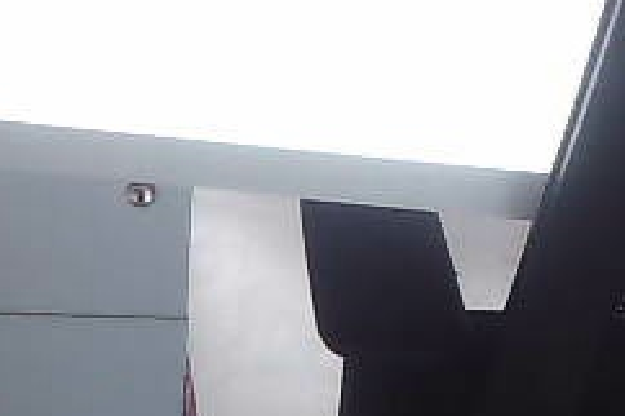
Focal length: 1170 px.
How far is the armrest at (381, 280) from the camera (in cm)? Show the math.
Real span: about 7.8 cm
Edges: (311, 280), (455, 280)
Apparent span = 455 - 311 = 144 px
Distance = focal length * real span / apparent span = 1170 * 7.8 / 144 = 63.4 cm
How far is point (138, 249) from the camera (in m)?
0.811
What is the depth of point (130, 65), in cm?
56.2
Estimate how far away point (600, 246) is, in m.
0.452
